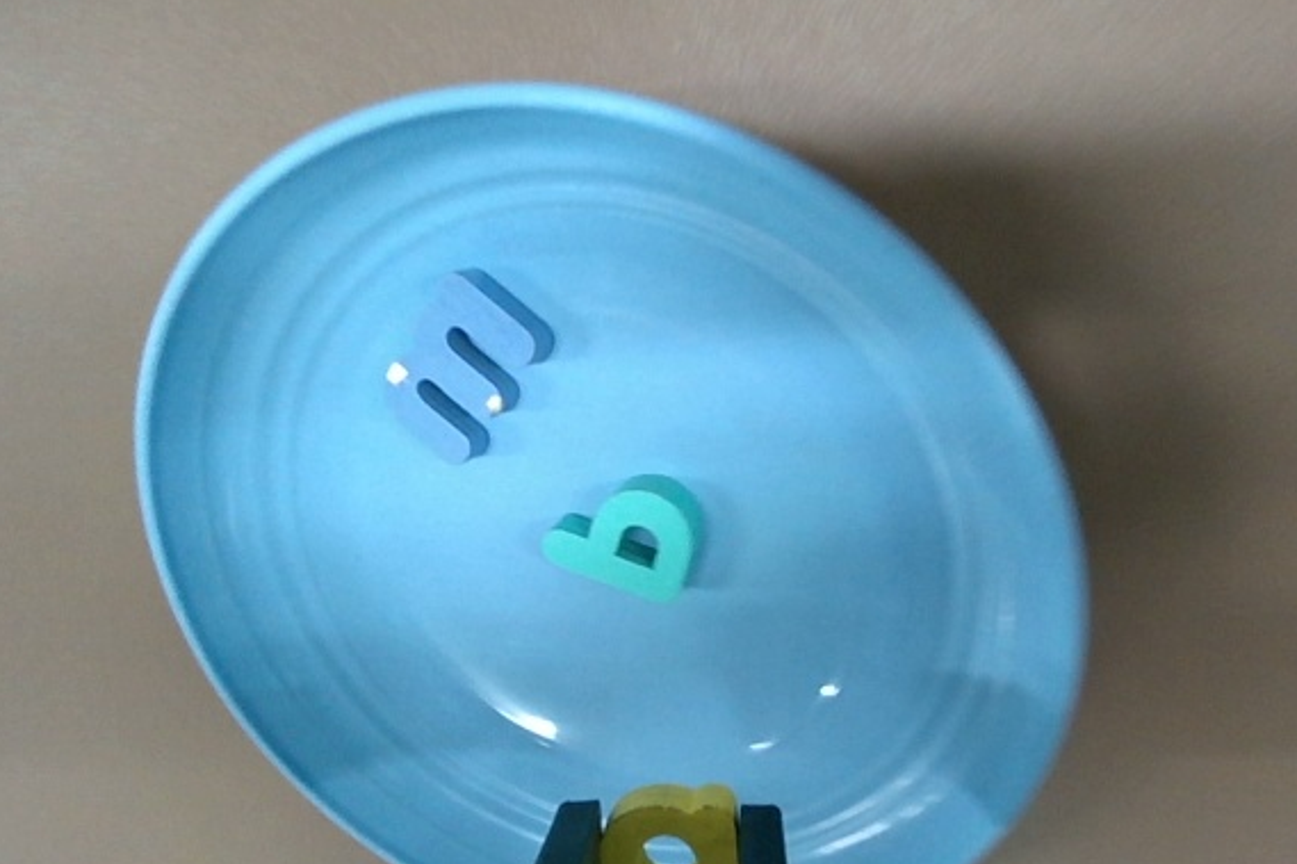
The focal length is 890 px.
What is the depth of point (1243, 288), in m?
0.152
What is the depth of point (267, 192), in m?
0.150
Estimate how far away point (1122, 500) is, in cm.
17.2
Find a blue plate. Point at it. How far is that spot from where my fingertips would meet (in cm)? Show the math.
Where the fingertips would meet: at (667, 854), depth: about 16.4 cm
Blue plate: at (331, 648), depth: about 21.3 cm
Forward = object depth - fingertip depth = 21.3 - 16.4 = 4.9 cm
Right of the fingertips: about -8.4 cm
Down from the fingertips: about -3.1 cm
Distance = sqrt(forward^2 + right^2 + down^2) = sqrt(4.9^2 + (-8.4)^2 + (-3.1)^2) = 10.2 cm
